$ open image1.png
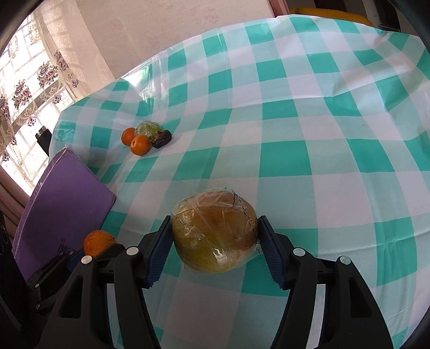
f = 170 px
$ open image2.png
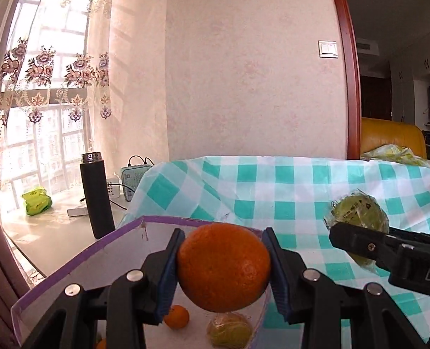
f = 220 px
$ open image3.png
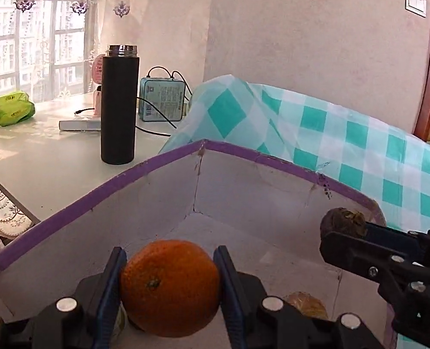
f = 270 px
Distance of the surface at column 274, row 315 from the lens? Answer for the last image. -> 6.9 centimetres.
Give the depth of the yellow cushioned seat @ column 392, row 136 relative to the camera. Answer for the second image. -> 121.4 centimetres.
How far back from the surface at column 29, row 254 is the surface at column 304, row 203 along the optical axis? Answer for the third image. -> 18.0 centimetres.
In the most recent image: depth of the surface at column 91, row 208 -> 21.5 centimetres.
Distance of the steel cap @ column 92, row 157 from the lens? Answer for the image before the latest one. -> 47.1 centimetres.
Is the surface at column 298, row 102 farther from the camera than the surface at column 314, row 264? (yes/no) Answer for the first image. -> Yes.
